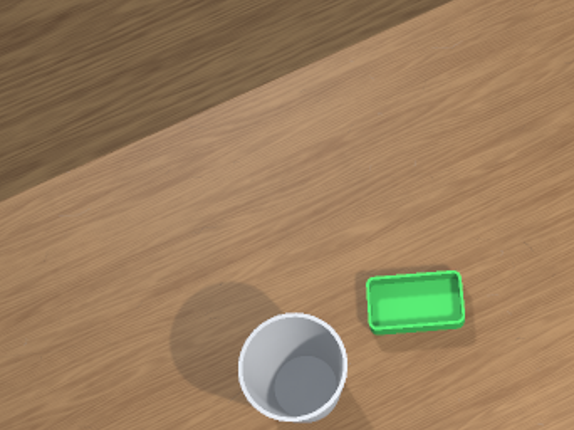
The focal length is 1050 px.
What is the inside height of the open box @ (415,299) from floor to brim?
0.6 in
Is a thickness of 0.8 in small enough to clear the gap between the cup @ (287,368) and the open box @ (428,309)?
yes
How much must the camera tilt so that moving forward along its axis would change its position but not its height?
68°
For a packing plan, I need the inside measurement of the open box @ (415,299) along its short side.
1.5 in
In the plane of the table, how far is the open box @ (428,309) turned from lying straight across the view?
2°
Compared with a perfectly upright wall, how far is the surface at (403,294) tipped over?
90°
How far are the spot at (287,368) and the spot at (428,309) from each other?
4.7 in
